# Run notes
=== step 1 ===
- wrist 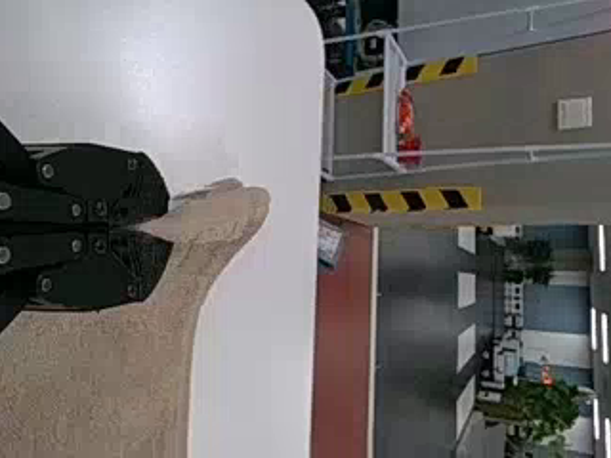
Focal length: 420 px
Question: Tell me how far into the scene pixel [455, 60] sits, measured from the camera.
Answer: 1.92 metres

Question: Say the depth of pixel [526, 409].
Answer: 7.46 metres

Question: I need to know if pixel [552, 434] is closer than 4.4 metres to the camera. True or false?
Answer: false

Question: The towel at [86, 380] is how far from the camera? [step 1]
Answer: 0.21 metres

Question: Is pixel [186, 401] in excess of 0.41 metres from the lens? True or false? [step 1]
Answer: false

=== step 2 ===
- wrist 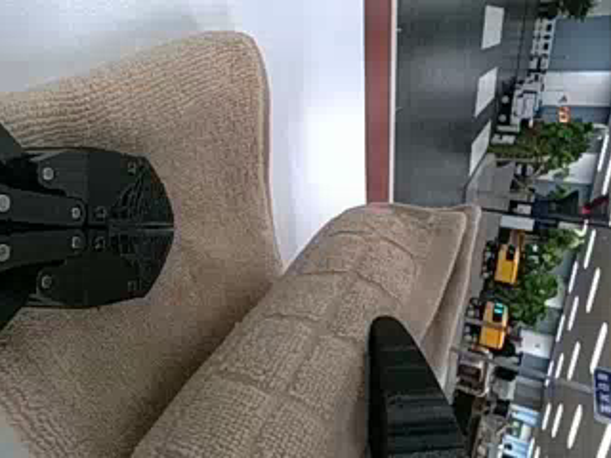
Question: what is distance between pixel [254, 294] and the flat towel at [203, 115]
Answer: 0.13 metres

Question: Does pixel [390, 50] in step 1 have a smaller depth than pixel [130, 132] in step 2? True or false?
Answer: false

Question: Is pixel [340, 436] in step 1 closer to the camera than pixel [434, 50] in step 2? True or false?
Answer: true

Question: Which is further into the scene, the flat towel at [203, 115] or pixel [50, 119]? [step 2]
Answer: the flat towel at [203, 115]

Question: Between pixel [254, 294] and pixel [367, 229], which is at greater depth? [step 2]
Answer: pixel [254, 294]

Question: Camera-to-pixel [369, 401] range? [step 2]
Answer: 0.17 metres

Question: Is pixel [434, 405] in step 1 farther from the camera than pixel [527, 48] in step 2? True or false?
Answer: false

